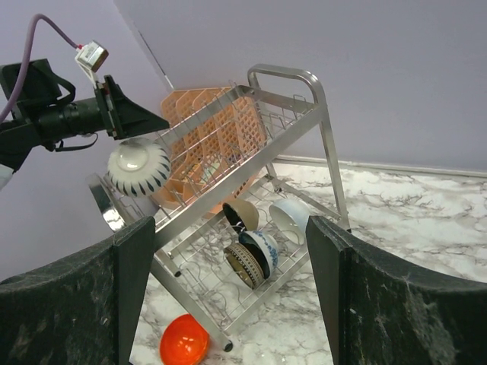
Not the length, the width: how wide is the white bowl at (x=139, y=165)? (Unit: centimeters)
10.3
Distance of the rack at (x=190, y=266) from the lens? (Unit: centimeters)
83.3
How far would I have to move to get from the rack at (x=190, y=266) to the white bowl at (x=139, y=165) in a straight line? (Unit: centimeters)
42.2
